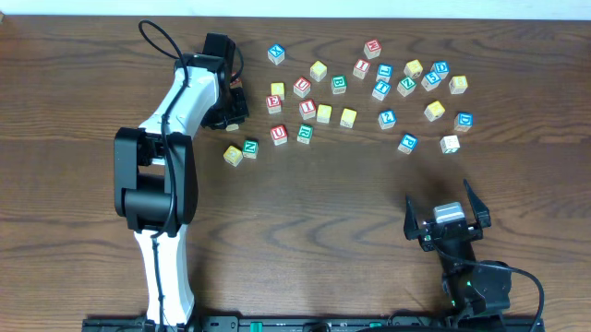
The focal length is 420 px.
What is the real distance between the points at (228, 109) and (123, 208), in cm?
34.1
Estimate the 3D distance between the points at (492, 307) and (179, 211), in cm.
44.4
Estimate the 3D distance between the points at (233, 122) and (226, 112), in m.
0.050
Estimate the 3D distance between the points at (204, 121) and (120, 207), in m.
0.351
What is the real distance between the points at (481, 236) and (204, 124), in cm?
56.2
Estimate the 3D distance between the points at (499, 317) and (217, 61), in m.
0.604
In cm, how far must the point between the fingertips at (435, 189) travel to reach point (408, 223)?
8.7
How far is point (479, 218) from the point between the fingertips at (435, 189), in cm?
9.1
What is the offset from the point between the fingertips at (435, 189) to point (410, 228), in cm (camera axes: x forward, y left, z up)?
-4.0, 5.6, -6.4
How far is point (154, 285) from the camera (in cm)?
62.2
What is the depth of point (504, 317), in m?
0.647
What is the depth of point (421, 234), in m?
0.711
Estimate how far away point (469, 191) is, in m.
0.721
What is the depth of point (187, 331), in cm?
68.6
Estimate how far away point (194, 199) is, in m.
0.589
